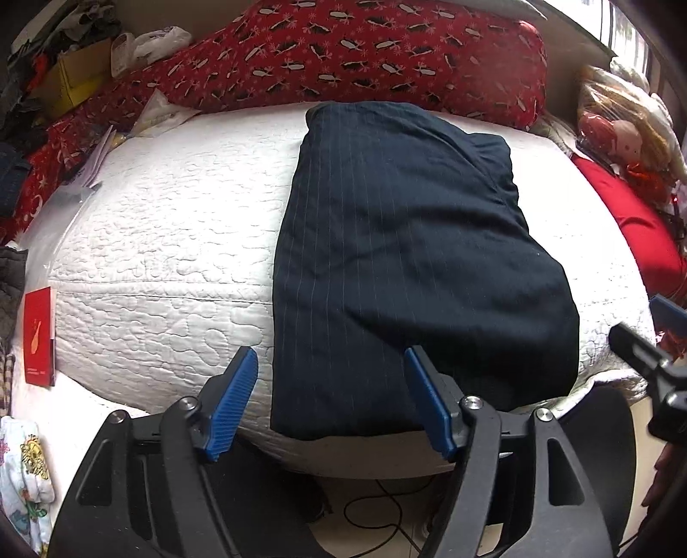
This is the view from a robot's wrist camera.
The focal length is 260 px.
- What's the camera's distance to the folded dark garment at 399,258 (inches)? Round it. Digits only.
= 7
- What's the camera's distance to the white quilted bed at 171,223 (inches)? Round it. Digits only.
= 10
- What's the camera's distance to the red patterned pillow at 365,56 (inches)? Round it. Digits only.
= 17
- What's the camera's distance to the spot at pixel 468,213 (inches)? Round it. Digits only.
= 8
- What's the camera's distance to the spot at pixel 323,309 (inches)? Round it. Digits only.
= 6
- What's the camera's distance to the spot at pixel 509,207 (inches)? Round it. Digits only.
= 8
